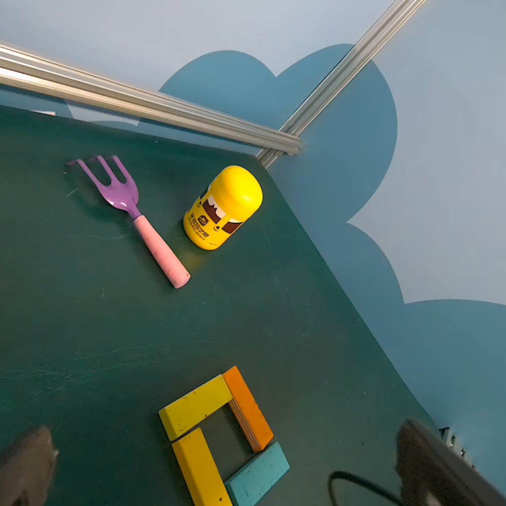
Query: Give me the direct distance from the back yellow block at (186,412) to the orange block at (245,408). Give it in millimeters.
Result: 80 millimeters
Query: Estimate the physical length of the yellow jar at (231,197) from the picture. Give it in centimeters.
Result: 12.2 centimeters
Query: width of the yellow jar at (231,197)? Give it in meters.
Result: 0.062 meters
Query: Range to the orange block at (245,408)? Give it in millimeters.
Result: 391 millimeters
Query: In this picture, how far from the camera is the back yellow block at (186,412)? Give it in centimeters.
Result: 34.2 centimeters
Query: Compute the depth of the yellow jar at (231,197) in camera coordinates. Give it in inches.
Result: 17.8 inches
